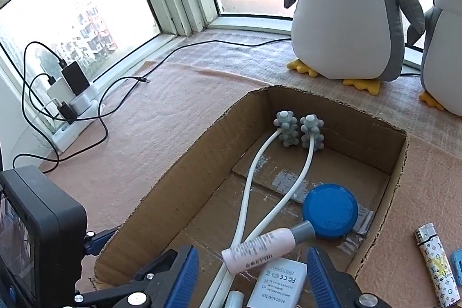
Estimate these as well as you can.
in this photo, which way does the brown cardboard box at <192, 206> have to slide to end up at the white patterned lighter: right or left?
Right.

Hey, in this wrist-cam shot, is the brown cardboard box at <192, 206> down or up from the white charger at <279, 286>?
Up.

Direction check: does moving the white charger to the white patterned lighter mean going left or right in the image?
Right.

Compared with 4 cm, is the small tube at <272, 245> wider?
No.

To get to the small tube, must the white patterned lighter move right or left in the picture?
Left.

